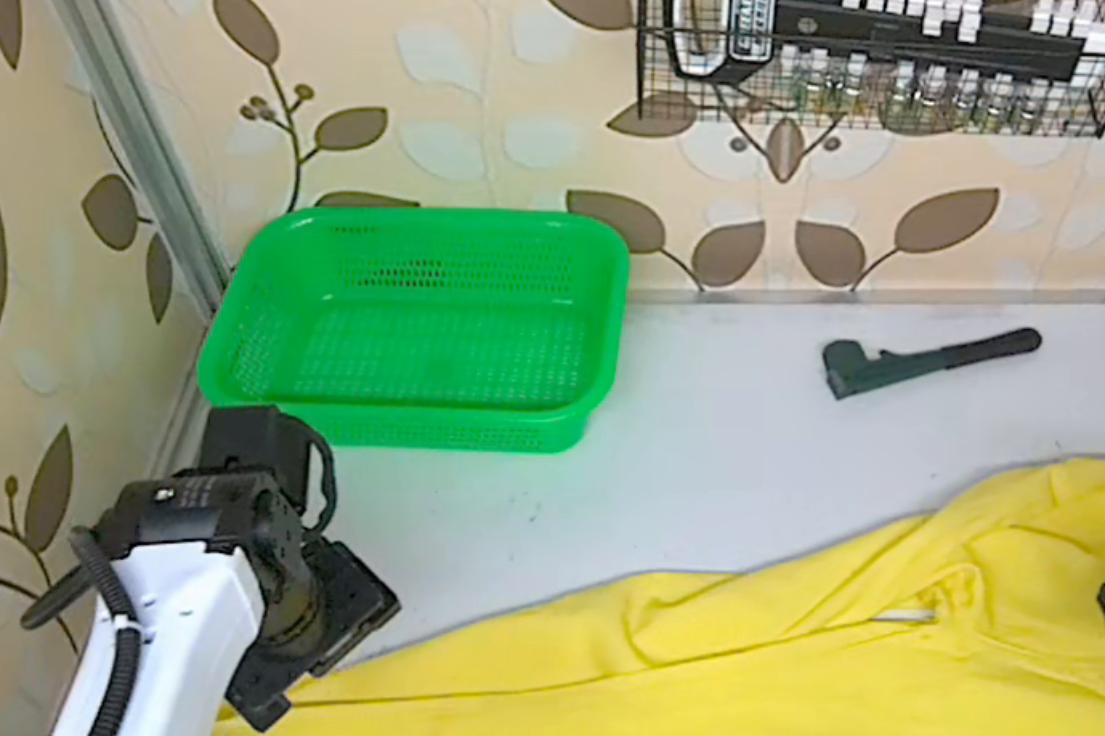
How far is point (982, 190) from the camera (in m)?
1.164
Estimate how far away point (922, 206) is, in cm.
118.1
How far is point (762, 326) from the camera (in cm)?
123.7
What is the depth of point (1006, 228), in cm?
120.2
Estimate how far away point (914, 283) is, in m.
1.264
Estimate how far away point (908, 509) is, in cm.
106.7
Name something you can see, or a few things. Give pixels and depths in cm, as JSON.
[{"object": "green plastic basket", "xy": [358, 329], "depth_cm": 120.5}, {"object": "dark green pipe wrench", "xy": [849, 369], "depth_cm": 115.6}]
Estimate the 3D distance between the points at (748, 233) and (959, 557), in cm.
41.5
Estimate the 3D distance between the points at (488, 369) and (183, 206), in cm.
33.7
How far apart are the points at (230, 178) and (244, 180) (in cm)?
1.6
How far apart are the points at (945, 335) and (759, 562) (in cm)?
33.8
